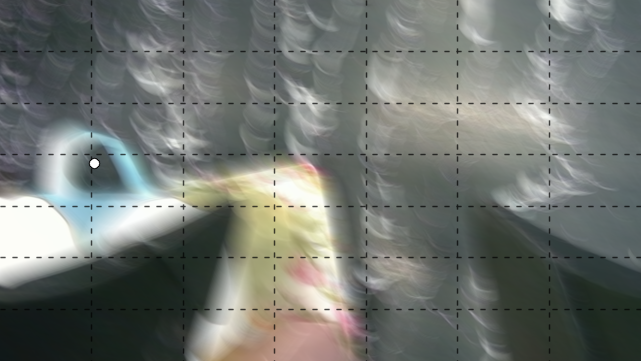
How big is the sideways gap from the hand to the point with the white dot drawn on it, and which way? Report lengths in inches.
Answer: 8.6 inches left
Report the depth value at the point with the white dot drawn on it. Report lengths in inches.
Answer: Roughly 13.3 inches
